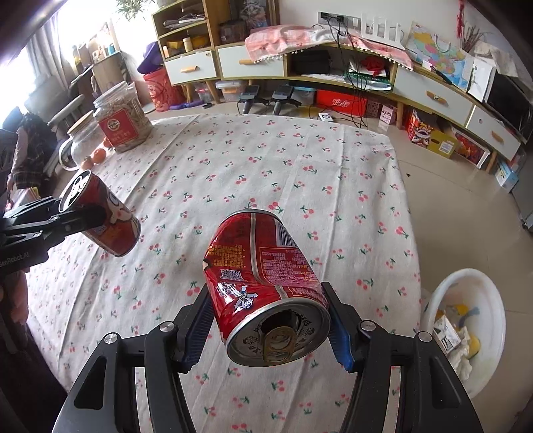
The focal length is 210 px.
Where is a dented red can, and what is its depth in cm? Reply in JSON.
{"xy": [265, 290], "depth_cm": 8.2}
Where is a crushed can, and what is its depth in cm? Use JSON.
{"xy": [119, 233], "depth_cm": 15.2}
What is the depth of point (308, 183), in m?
0.246
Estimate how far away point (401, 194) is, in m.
0.237
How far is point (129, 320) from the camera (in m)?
0.174
